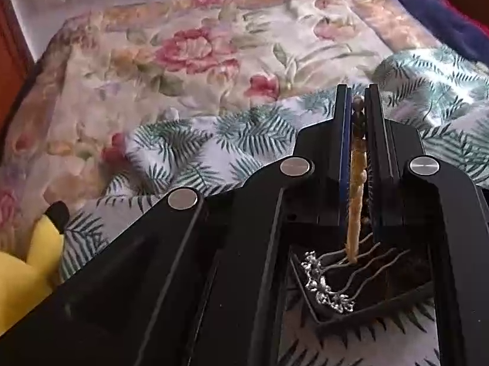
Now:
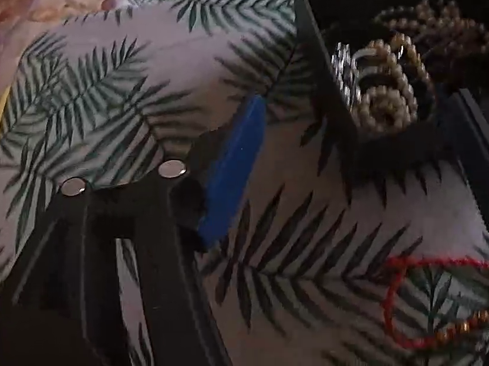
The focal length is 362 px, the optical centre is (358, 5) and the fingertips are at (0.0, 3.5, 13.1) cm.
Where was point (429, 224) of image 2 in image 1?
[376, 358]
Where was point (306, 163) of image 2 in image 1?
[293, 318]
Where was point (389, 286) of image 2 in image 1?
out of view
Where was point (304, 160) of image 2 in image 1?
[292, 316]
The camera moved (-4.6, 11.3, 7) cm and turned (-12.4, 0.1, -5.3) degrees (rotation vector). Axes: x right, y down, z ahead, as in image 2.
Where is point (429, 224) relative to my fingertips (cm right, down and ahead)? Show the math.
In image 1: (376, 358)
Lens distortion: too large to triangulate
Estimated depth ≈ 15.8 cm
Right of the camera ≈ 3.6 cm
Down from the camera ≈ 11.2 cm
From the fingertips = (right, down, depth) − fingertips = (3.6, 11.2, 15.8) − (0.0, 3.5, 13.1) = (3.6, 7.7, 2.7) cm
Between the fingers? no
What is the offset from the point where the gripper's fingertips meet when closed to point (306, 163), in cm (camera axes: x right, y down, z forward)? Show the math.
In image 1: (293, 318)
Lens distortion: too large to triangulate
Estimated depth ≈ 18.2 cm
Right of the camera ≈ -2.8 cm
Down from the camera ≈ 8.6 cm
From the fingertips = (right, down, depth) − fingertips = (-2.8, 8.6, 18.2) − (0.0, 3.5, 13.1) = (-2.8, 5.1, 5.1) cm
Between the fingers? no
